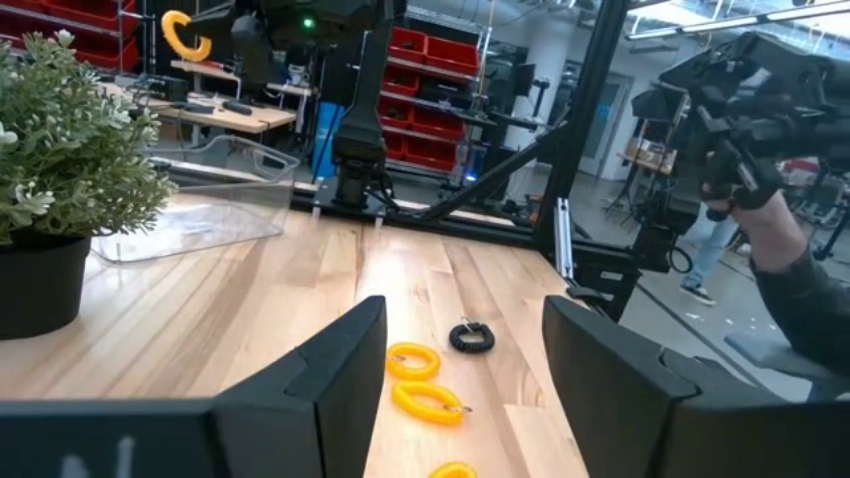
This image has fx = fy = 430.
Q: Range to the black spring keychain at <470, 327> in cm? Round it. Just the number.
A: 48
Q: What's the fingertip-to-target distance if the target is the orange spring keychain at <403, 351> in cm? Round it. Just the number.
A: 32
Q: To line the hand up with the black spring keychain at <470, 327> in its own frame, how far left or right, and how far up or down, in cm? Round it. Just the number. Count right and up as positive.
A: [4, -20]
